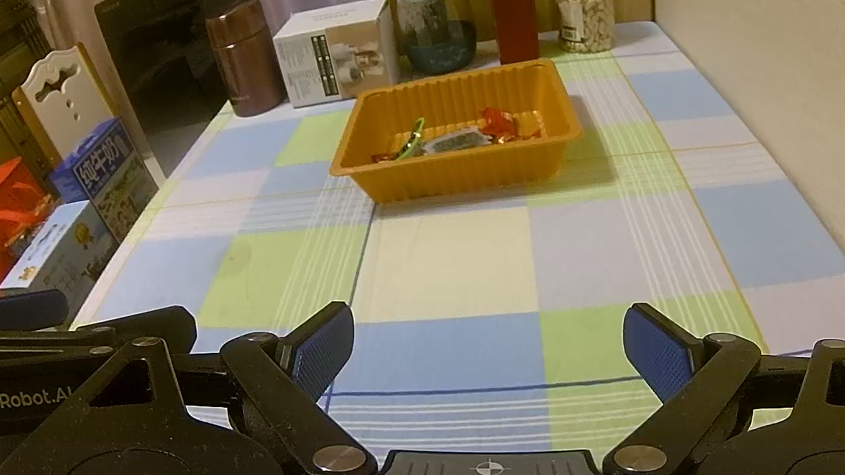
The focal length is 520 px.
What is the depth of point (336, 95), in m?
0.832
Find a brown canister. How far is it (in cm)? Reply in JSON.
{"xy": [240, 36], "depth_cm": 77.7}
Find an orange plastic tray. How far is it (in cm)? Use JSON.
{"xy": [530, 91], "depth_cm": 69.4}
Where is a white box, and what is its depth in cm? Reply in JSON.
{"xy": [339, 51], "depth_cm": 79.0}
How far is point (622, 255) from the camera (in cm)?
46.2
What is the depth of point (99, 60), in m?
1.526
